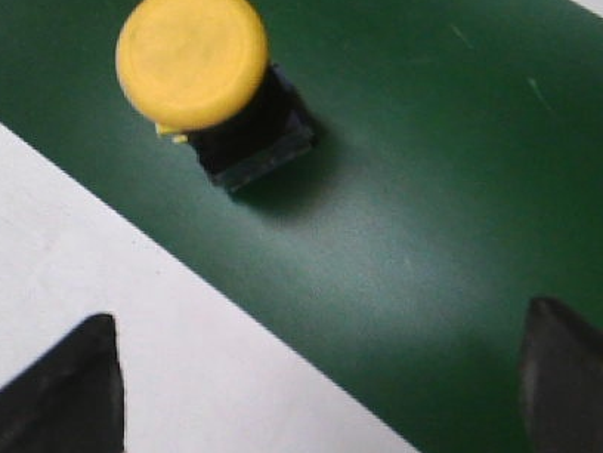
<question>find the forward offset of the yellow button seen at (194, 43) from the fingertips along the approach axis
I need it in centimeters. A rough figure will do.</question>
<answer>7 cm</answer>
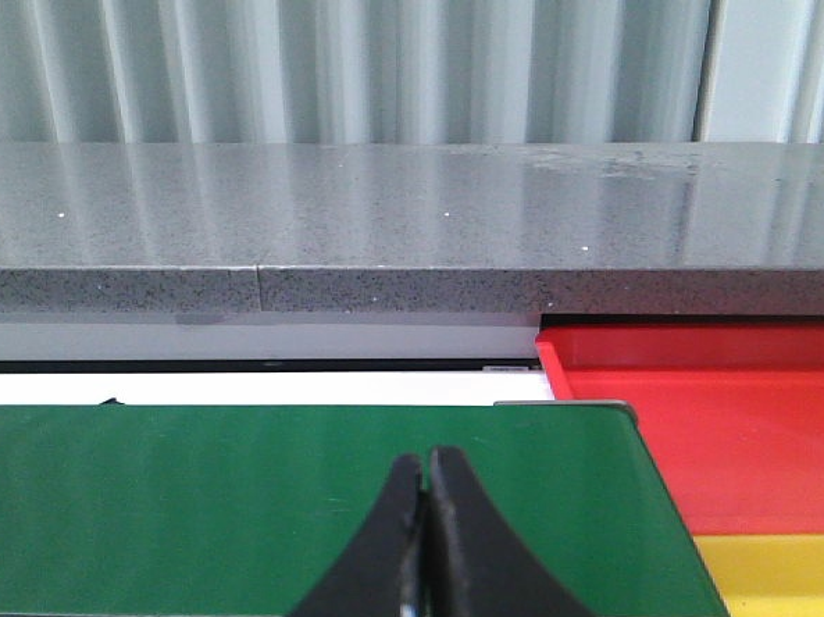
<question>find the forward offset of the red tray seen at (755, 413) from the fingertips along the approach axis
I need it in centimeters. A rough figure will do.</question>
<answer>33 cm</answer>
